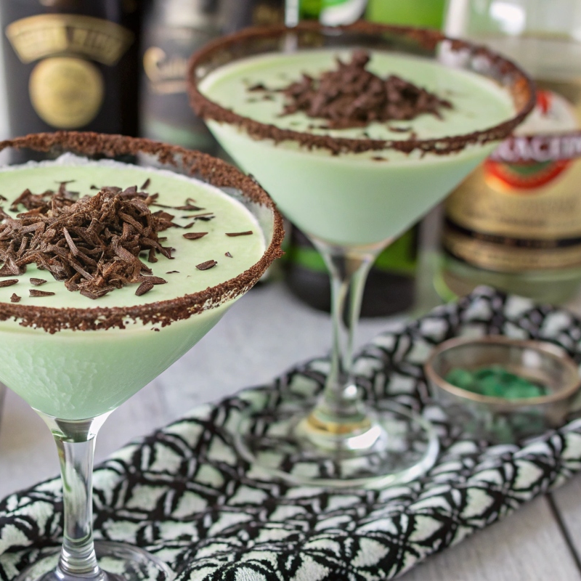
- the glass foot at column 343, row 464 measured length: 2.8 inches
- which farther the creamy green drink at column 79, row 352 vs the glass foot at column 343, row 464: the glass foot
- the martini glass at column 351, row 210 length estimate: 6.3 inches
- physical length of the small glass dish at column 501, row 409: 2.1 inches
